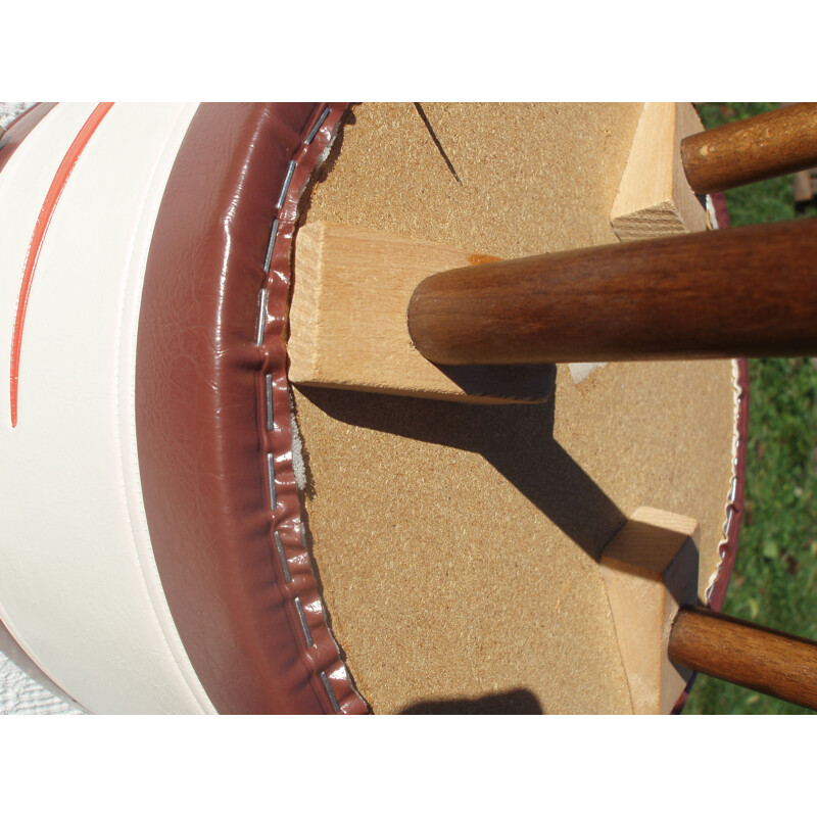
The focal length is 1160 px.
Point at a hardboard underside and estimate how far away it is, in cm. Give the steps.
Pixel: (497, 479)
Edge pixels: (493, 708), (497, 107)
Size in pixels = √((497 - 493)² + (708 - 107)²) = 601 px
Physical size ≈ 27.6 cm
Depth = focal length · physical size / size in pixels = 1160 · 27.6 / 601 = 53.3 cm
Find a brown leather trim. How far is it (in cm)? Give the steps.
Pixel: (230, 414)
Edge pixels: (218, 103), (246, 712)
Size in pixels = √((246 - 218)² + (712 - 103)²) = 610 px
Physical size ≈ 23.4 cm
Depth = focal length · physical size / size in pixels = 1160 · 23.4 / 610 = 44.5 cm
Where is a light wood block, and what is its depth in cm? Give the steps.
Pixel: (377, 321)
Edge pixels: (295, 268), (542, 400)
Size in pixels = √((542 - 295)² + (400 - 268)²) = 280 px
Physical size ≈ 10.8 cm
Depth = focal length · physical size / size in pixels = 1160 · 10.8 / 280 = 44.7 cm
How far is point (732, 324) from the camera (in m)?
0.37
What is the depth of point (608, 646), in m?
0.60
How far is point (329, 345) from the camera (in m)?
0.44
